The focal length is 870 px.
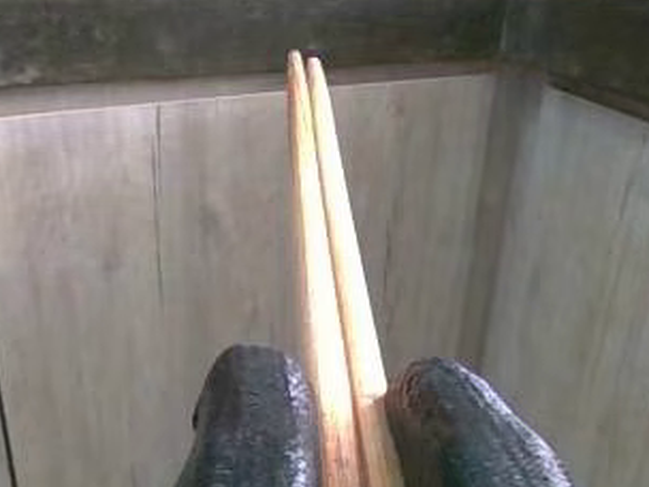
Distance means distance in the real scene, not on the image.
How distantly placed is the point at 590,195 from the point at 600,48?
5.04 inches

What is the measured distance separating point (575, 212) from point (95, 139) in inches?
16.62

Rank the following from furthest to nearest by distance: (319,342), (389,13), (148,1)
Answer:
(389,13) → (148,1) → (319,342)

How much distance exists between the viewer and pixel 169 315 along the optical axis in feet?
2.55

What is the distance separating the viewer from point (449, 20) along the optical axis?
783 millimetres

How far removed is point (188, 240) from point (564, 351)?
369 millimetres

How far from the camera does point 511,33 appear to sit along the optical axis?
0.81 metres

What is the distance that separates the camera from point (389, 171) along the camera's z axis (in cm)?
81.8

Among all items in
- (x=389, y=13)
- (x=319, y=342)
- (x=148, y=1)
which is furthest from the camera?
(x=389, y=13)

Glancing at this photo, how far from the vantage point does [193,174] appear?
0.73 m

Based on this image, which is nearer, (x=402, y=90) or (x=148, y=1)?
(x=148, y=1)

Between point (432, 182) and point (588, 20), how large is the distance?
7.89 inches

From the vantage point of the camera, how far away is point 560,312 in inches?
32.83

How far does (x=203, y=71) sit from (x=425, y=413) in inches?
25.49

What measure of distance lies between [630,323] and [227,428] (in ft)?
2.40

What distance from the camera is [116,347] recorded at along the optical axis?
766mm

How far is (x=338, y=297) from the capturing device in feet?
0.41

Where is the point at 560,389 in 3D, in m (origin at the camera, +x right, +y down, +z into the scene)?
(0.228, 0.142, 0.849)

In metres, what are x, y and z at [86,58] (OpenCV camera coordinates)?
(-0.180, -0.139, 0.662)

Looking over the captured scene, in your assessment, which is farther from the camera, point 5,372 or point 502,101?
point 502,101

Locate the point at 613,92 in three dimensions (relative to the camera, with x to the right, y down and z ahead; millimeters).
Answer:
(228, -118, 718)

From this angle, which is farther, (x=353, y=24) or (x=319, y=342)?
(x=353, y=24)

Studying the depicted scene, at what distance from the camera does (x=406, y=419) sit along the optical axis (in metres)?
0.09
